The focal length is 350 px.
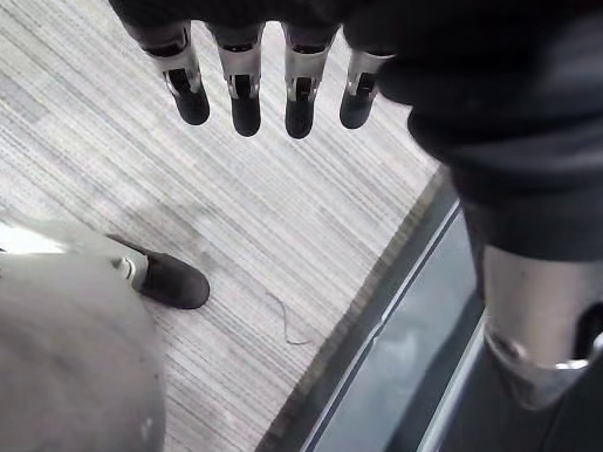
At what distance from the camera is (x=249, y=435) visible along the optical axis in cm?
54.0

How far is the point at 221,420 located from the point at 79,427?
44.5cm

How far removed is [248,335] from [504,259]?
0.529 m

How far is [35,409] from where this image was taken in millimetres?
121

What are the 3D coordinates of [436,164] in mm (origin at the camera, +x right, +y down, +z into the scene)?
(260, -120, 696)

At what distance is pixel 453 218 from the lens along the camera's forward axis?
0.540 m

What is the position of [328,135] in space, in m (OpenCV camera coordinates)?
(0.048, -0.165, 0.638)

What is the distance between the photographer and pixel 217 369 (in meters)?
0.539

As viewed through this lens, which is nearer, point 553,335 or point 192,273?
point 553,335

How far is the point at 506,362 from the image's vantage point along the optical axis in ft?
0.294

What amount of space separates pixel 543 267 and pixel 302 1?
7.3 cm

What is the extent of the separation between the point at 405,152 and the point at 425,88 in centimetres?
65.1

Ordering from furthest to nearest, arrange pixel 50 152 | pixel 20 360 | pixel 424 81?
1. pixel 50 152
2. pixel 20 360
3. pixel 424 81

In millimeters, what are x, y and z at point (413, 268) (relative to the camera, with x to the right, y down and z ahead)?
(159, 60, 514)

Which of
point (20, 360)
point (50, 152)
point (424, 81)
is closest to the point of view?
point (424, 81)

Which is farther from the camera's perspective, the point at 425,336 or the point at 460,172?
the point at 425,336

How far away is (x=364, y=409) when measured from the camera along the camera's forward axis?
0.472 m

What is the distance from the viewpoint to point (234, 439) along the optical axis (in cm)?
53.3

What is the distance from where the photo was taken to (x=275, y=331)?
57.3 centimetres

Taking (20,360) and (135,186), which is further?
(135,186)

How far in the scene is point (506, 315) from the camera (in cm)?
8.2

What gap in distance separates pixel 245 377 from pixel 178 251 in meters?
0.221

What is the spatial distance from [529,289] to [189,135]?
56.5 cm
